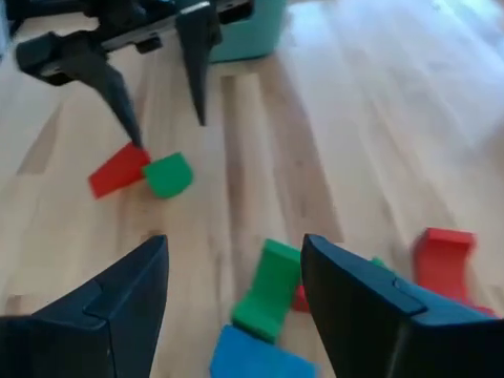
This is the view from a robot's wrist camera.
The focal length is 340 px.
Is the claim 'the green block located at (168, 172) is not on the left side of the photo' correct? no
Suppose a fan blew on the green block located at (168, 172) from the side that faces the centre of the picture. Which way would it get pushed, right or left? left
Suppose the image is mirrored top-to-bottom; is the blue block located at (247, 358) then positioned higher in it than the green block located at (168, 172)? yes
